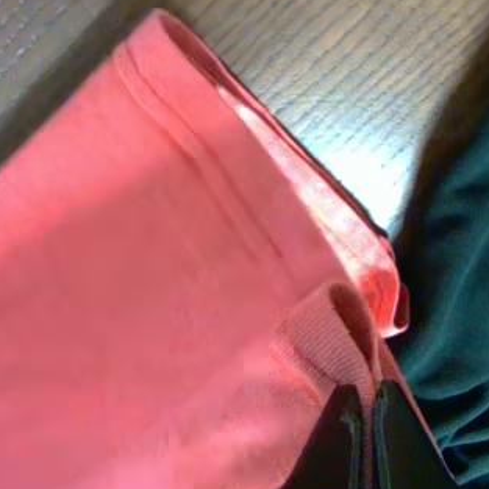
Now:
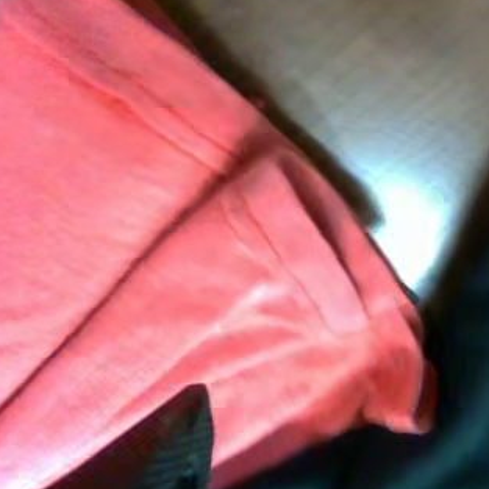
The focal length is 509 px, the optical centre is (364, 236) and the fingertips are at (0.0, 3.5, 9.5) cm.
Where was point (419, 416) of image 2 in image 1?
[398, 320]
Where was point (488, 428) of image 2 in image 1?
[450, 328]
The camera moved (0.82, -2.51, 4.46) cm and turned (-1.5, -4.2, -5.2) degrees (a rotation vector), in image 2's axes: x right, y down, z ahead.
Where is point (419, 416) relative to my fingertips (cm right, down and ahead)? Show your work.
In image 1: (398, 320)
Lens distortion: small
Without the rotation = (398, 320) rotated by (1.5, 4.2, 5.2) degrees = (428, 311)
Shift in y = 311 - 416 = -105 px
Pixels from centre = 311 - 236 = 75 px
Depth = (focal length * move down - pixels from centre * move ahead) / shift = (509 * (-2.51) - 75 * 4.46) / (-105) = (-1277.59 - 334.5) / (-105) = -1612.09 / (-105) = 15.4 cm
Right of the camera = (x - centre x) * depth / focal length = (419 - 364) * 15.4 / 509 = 1.7 cm
Down from the camera = (y - centre y) * depth / focal length = (416 - 236) * 15.4 / 509 = 5.4 cm
From the fingertips = (right, down, depth) - fingertips = (1.7, 5.4, 15.4) - (0.0, 3.5, 9.5) = (1.7, 1.9, 5.9) cm
Would the fingertips close on that exact spot? no
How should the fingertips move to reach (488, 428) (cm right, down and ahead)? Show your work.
In image 1: (450, 328)
Lens distortion: small
Without the rotation = (450, 328) rotated by (1.5, 4.2, 5.2) degrees = (480, 325)
Shift in y = 325 - 428 = -103 px
Pixels from centre = 325 - 236 = 89 px
Depth = (focal length * move down - pixels from centre * move ahead) / shift = (509 * (-2.51) - 89 * 4.46) / (-103) = (-1277.59 - 396.94) / (-103) = -1674.53 / (-103) = 16.3 cm
Right of the camera = (x - centre x) * depth / focal length = (488 - 364) * 16.3 / 509 = 4.0 cm
Down from the camera = (y - centre y) * depth / focal length = (428 - 236) * 16.3 / 509 = 6.1 cm
From the fingertips = (right, down, depth) - fingertips = (4.0, 6.1, 16.3) - (0.0, 3.5, 9.5) = (4.0, 2.6, 6.8) cm
Would the fingertips close on that exact spot? no
